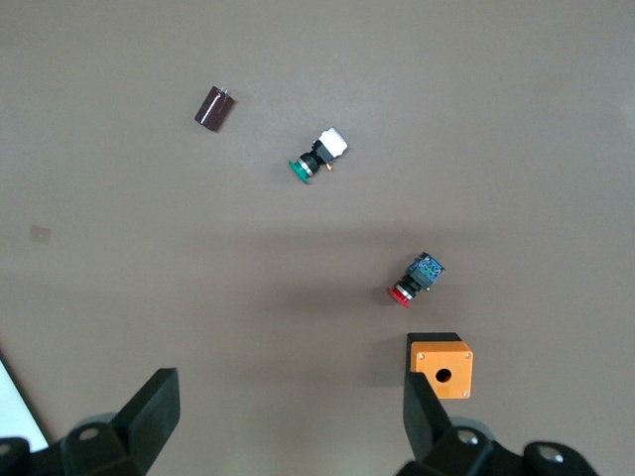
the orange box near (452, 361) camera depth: 522 mm.
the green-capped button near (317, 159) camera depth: 510 mm.
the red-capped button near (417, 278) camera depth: 535 mm.
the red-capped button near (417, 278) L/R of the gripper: Right.
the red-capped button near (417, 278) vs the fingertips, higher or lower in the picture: Higher.
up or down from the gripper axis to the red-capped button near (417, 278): Down.
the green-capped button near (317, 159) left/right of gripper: Right.
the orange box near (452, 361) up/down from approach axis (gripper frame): Down: 147 mm.
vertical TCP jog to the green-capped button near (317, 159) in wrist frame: Up: 125 mm.
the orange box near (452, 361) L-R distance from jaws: Right: 195 mm.
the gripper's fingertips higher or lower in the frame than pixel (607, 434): Higher.
